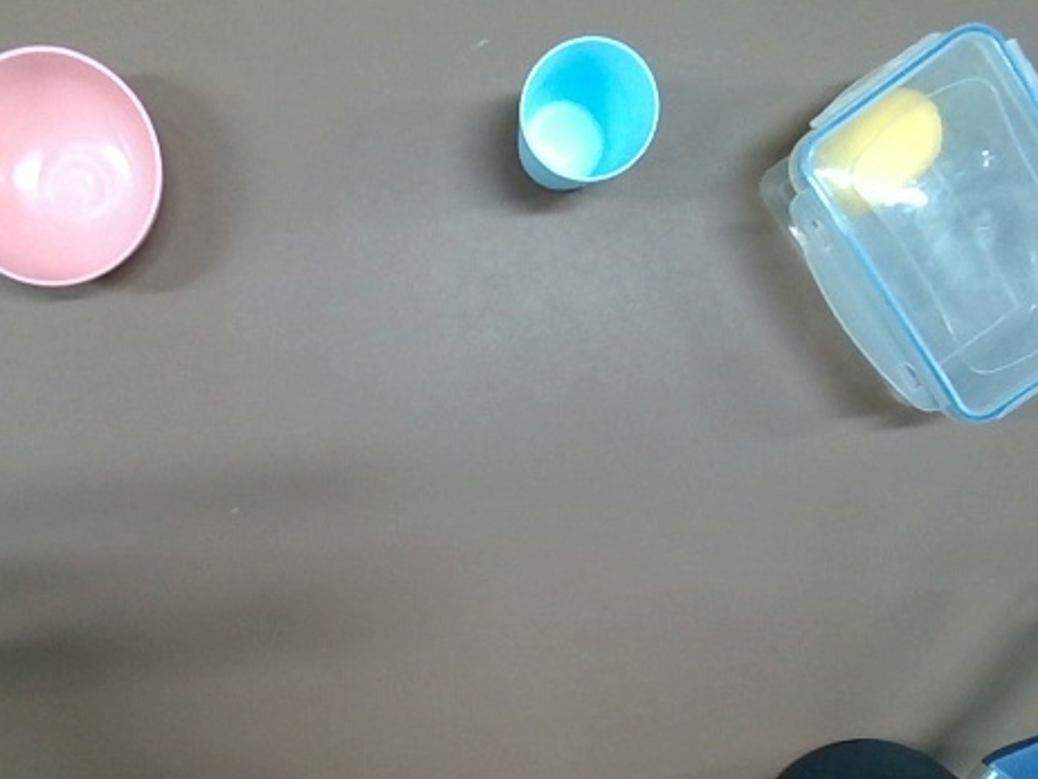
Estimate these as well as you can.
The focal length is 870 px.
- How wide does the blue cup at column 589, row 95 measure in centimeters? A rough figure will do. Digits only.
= 8
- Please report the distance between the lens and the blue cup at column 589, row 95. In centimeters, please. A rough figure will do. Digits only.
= 53
